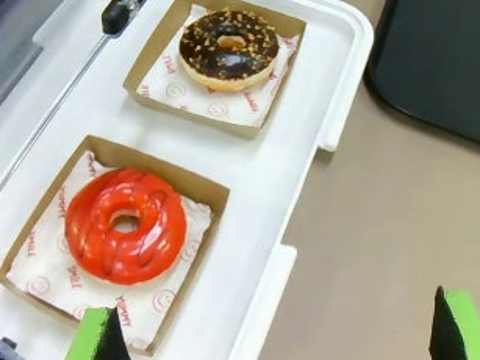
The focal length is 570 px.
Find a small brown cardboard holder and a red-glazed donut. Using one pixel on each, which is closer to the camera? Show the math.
Small brown cardboard holder: pixel (111, 155), depth ≈ 45.5 cm
Red-glazed donut: pixel (118, 257), depth ≈ 39.5 cm
Compare the depths: 39.5 < 45.5
Closer to the camera: red-glazed donut
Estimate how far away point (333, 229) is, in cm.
46.1
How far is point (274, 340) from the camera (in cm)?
40.7
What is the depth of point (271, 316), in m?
0.387
